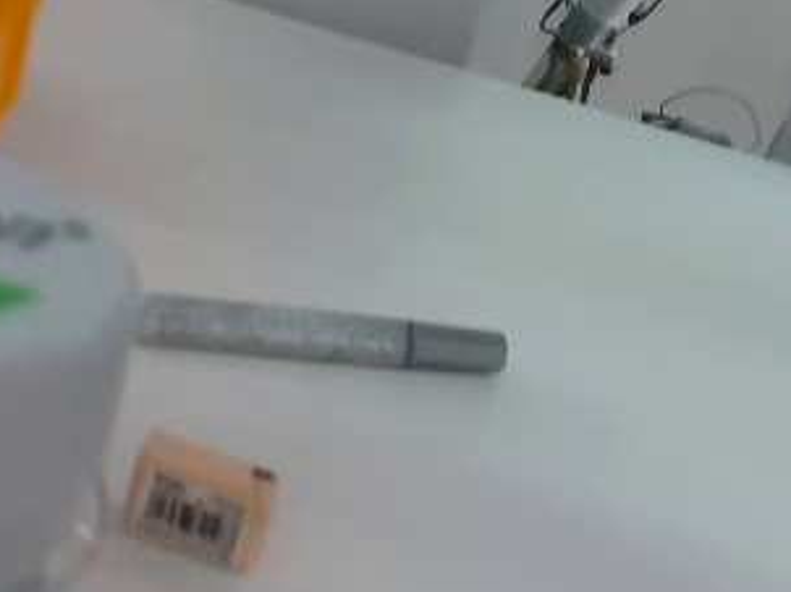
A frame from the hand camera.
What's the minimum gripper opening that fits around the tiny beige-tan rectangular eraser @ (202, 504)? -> 0.034 m
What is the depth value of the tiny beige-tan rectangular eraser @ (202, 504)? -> 0.365 m
